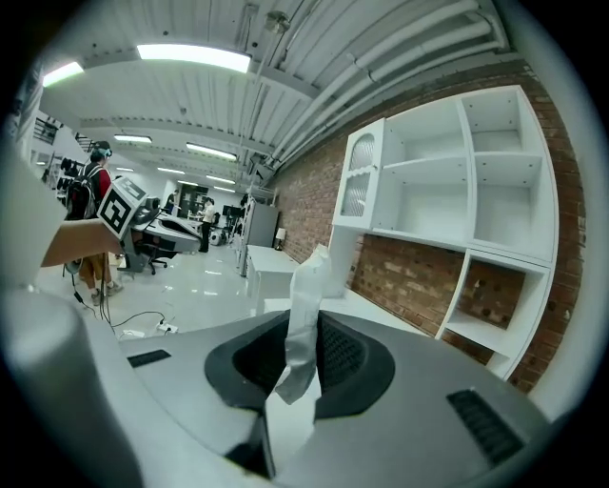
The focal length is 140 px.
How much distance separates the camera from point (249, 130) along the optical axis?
2.237 meters

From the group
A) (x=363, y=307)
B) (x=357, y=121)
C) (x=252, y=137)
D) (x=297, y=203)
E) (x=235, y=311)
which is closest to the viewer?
(x=363, y=307)

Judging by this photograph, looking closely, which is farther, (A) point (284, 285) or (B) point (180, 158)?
(B) point (180, 158)

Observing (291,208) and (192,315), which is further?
(291,208)

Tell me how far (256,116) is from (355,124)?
167.3 cm

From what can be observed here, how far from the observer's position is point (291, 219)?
2281 mm

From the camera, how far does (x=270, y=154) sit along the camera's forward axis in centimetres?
282.0

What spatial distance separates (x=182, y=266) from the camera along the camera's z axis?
7.436 feet

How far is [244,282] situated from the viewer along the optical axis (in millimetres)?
2451

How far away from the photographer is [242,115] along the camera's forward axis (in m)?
1.826

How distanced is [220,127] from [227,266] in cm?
292.3

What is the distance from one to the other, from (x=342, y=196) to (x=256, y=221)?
6.850ft

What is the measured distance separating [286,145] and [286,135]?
430 millimetres

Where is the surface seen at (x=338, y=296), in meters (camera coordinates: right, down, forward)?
(0.246, 0.409, 1.017)

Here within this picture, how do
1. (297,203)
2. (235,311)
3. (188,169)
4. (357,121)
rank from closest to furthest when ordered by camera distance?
(357,121) < (235,311) < (297,203) < (188,169)

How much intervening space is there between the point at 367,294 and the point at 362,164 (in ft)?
2.757

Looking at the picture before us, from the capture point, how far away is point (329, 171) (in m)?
1.543

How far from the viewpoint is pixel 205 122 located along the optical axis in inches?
76.85

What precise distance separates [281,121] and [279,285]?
2.465m

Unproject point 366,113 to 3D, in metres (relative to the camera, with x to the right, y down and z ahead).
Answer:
(0.615, -1.275, 1.087)

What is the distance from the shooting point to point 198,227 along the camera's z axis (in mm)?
3155

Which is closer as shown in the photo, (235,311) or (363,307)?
(363,307)

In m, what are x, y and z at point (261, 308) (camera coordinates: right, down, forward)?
(-0.437, 0.662, 1.327)
